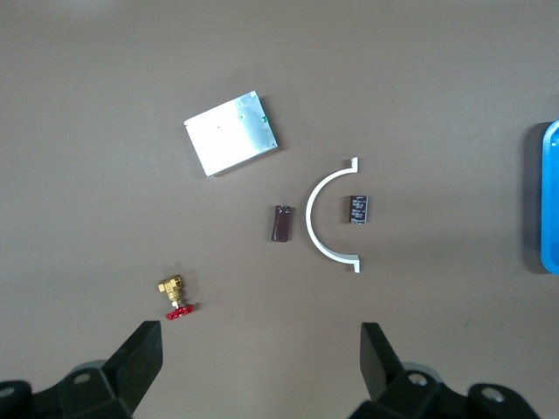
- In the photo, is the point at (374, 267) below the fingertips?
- No.
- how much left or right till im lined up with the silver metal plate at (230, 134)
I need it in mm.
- 77 mm to the left.
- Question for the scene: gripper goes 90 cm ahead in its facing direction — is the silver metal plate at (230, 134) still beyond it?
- No
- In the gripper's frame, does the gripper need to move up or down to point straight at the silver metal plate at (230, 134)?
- To aim directly at the silver metal plate at (230, 134), the end effector must shift, in its own frame, up.
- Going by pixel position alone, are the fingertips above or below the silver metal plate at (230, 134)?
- In the picture, the fingertips are below the silver metal plate at (230, 134).
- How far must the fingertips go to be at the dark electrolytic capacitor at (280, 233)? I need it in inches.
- About 16.9 in from the dark electrolytic capacitor at (280, 233).
